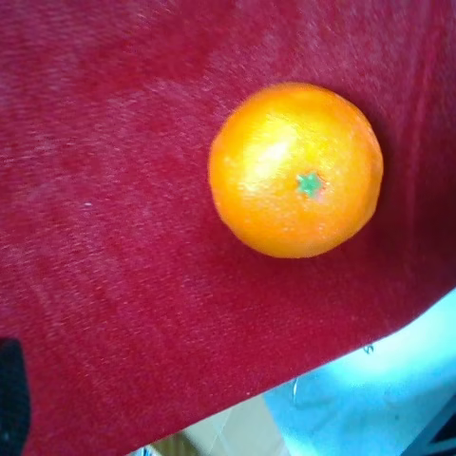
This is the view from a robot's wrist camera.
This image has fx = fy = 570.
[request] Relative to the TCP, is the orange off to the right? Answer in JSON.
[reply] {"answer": true}
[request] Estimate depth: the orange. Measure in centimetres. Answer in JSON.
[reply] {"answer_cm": 21.8}
